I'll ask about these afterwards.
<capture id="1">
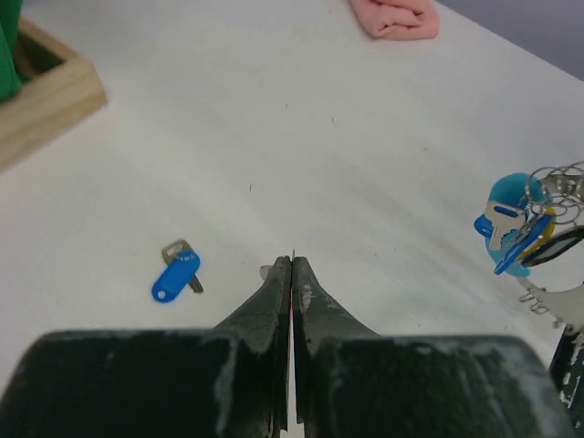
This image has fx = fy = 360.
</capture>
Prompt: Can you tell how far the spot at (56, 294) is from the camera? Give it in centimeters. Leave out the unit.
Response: 27.6

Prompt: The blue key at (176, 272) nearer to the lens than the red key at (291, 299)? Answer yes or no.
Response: no

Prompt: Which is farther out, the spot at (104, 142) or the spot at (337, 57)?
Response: spot at (337, 57)

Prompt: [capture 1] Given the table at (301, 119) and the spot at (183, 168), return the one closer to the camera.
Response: spot at (183, 168)

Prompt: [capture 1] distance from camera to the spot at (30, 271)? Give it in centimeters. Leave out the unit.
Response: 28.2

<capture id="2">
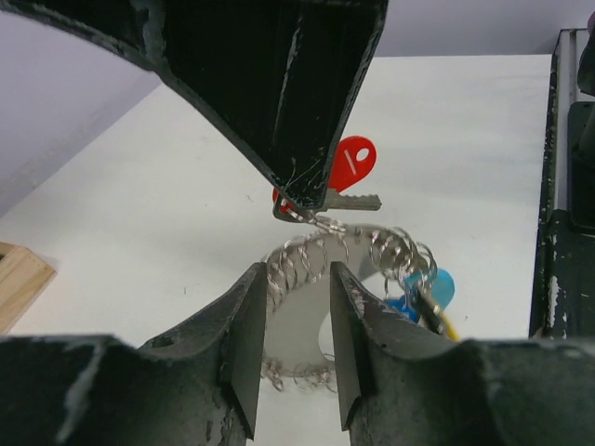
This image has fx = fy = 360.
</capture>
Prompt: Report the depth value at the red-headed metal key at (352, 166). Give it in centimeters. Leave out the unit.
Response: 15.4

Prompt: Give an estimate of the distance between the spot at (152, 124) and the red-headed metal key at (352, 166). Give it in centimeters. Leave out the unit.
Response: 59.0

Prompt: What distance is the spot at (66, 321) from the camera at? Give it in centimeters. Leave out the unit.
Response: 38.1

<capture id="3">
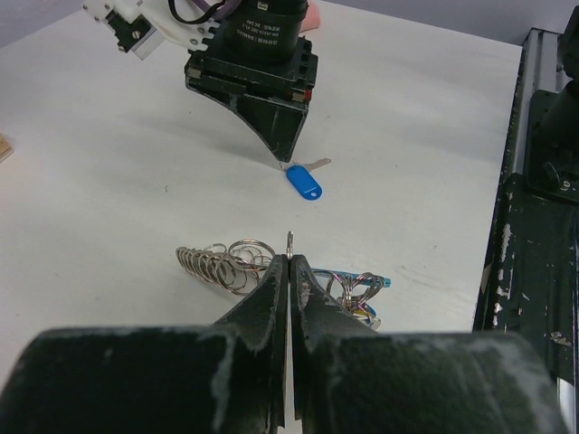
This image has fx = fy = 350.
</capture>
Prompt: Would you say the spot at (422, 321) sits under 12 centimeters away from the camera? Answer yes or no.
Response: no

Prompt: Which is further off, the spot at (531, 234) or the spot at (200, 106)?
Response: spot at (200, 106)

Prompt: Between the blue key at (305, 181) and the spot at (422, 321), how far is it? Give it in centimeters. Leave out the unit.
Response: 17.1

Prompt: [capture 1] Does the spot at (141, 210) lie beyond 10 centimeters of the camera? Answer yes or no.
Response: yes

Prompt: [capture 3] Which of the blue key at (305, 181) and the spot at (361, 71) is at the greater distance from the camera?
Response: spot at (361, 71)

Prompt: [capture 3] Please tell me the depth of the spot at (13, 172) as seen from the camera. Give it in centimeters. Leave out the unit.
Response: 36.4

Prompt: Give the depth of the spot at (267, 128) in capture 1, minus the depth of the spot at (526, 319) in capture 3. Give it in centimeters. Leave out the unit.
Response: 11.7

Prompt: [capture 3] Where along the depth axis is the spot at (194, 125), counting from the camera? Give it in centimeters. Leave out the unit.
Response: 41.8

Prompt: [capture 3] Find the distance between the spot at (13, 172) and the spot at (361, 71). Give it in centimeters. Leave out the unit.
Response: 44.1

